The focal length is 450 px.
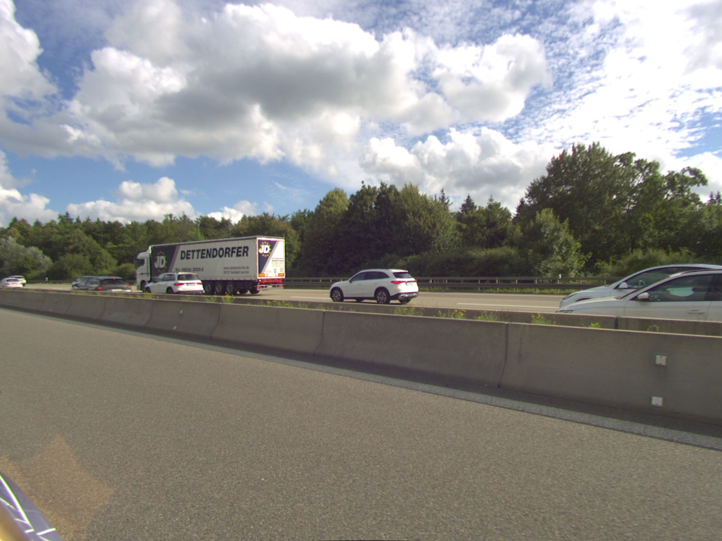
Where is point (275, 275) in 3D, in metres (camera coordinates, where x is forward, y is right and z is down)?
(30.66, -5.77, 0.32)

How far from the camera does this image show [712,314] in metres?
6.54

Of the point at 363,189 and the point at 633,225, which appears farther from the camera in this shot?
the point at 363,189

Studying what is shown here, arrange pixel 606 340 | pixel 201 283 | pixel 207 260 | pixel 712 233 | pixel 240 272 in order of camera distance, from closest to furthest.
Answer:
pixel 606 340
pixel 201 283
pixel 240 272
pixel 207 260
pixel 712 233

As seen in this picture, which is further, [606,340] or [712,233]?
[712,233]

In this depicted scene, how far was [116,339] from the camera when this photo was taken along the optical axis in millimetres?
10852

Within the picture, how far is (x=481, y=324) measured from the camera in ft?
20.0

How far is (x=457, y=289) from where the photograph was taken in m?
32.3

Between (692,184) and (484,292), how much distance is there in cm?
2677

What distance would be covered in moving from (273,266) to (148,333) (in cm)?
1886

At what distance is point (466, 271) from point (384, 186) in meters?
16.6

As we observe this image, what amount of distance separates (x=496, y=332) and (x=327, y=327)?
10.5ft

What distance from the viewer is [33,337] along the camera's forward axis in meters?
11.5

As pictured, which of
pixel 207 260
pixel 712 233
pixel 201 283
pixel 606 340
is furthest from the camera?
pixel 712 233

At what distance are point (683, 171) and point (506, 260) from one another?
2131 cm

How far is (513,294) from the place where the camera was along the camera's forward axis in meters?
29.1

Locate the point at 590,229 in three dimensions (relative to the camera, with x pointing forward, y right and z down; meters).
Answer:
(44.83, 22.96, -4.04)

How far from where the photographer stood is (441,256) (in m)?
39.3

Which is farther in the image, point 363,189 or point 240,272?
point 363,189

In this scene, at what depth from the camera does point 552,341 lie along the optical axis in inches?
214

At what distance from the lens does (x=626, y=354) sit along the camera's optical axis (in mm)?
4888

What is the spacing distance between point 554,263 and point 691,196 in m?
21.5

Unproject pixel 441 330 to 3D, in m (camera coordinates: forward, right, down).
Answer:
(6.50, 1.17, 0.84)
